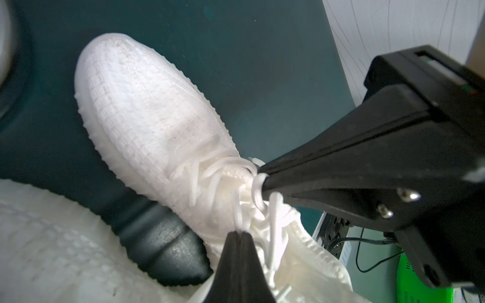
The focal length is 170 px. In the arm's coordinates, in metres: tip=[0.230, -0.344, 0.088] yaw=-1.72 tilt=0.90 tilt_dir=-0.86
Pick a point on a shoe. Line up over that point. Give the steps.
Shoe: pixel (160, 138)
Where the gripper would land: (224, 235)
Error right in the image ≈ -0.036 m
Error up in the image ≈ 0.058 m
Image right, in the arm's axes = (cos(yaw), sin(yaw)) = (cos(-1.72), sin(-1.72)) = (-0.149, -0.989)
Image up, in the arm's axes = (-sin(yaw), cos(yaw)) = (0.989, -0.149)
Move = error right * image right + error up * image up = -0.036 * (-0.149, -0.989) + 0.058 * (0.989, -0.149) = (0.063, 0.027) m
New position = tip + move = (0.230, -0.344) + (0.063, 0.027) = (0.293, -0.317) m
Length of the move = sqrt(0.063^2 + 0.027^2) = 0.069 m
Already lined up (within 0.02 m)? 0.069 >= 0.02, so no
